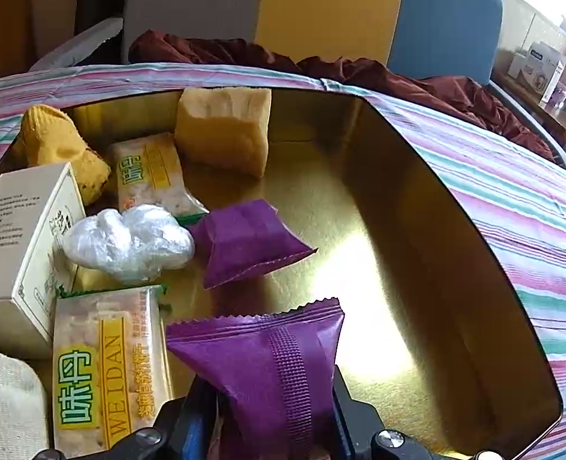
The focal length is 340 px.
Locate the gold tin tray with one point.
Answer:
(453, 249)

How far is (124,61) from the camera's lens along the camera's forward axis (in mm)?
833

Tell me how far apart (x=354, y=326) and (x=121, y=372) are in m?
0.12

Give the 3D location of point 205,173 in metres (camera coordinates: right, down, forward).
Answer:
(-0.057, -0.043, 0.249)

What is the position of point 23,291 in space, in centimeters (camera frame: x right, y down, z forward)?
(-10.3, 2.0, 10.5)

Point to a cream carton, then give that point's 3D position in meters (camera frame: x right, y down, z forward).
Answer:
[9, 255], at (-0.115, 0.006, 0.110)

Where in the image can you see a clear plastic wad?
[128,241]

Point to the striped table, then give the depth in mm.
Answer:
[547, 205], 367 mm

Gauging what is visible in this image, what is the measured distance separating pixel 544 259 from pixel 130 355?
363mm

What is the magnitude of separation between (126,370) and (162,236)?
0.222ft

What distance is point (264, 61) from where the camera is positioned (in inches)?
19.39

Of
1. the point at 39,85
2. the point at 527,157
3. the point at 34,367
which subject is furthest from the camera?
the point at 527,157

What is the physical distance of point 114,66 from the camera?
40.3 centimetres

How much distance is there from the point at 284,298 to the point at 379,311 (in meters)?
0.06

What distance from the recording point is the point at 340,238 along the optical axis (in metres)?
0.23

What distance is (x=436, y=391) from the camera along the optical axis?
15.6cm

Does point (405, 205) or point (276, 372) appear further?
point (405, 205)

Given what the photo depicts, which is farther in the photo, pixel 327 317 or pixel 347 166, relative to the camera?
pixel 347 166

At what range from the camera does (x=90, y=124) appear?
22.8cm

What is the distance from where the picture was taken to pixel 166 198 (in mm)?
194

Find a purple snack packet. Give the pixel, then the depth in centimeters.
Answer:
(269, 365), 9.1 centimeters

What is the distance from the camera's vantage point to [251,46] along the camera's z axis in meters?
0.51
